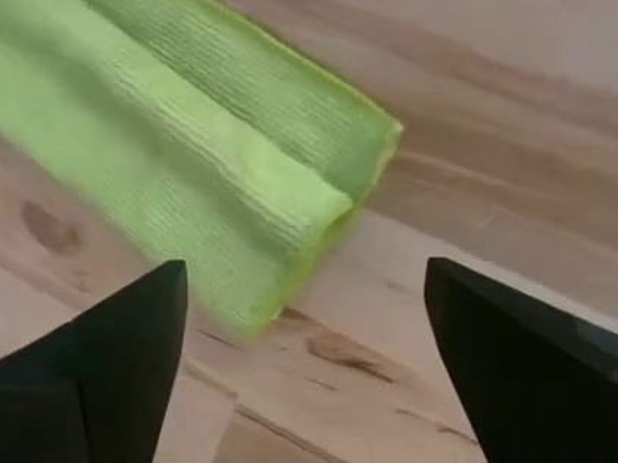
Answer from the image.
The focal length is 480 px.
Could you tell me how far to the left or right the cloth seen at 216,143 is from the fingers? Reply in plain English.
To be in line with the cloth seen at 216,143, the fingertips should slide 2.6 cm left.
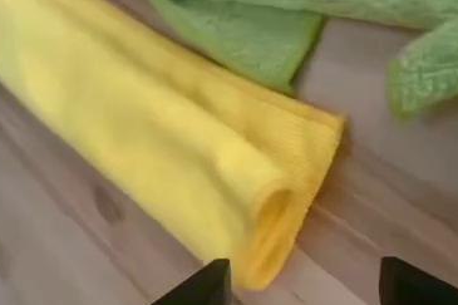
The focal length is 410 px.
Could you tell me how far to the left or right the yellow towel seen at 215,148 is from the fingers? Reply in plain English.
To be in line with the yellow towel seen at 215,148, the fingertips should slide 3.3 cm left.
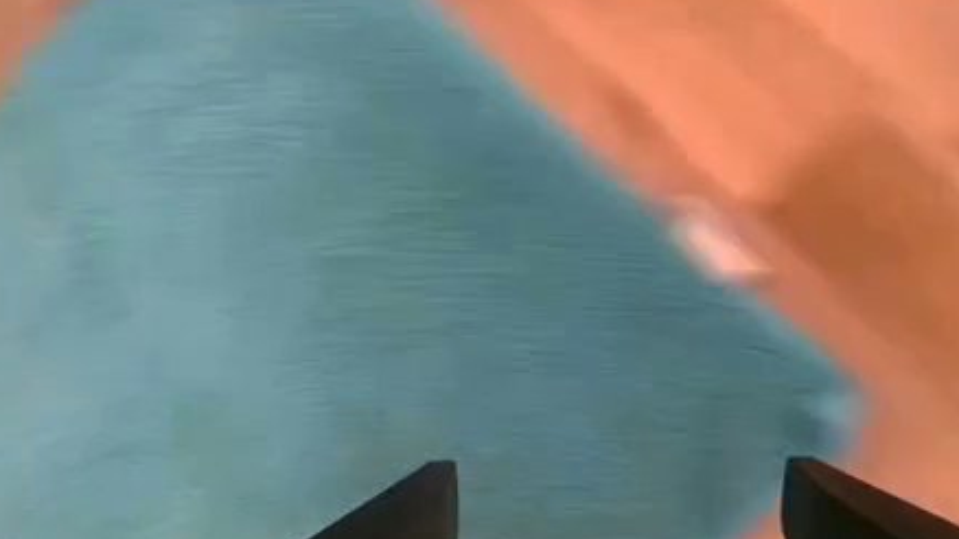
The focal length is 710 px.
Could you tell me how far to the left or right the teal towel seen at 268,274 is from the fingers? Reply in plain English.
To be in line with the teal towel seen at 268,274, the fingertips should slide 10.1 cm left.
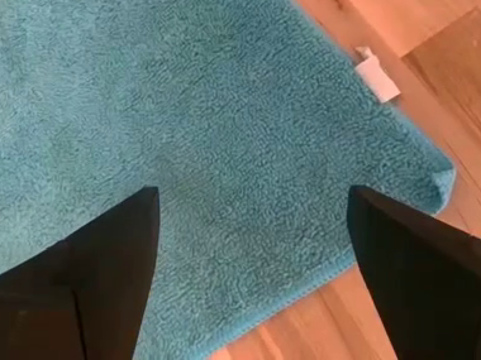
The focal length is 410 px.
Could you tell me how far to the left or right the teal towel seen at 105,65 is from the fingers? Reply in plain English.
To be in line with the teal towel seen at 105,65, the fingertips should slide 7.3 cm left.
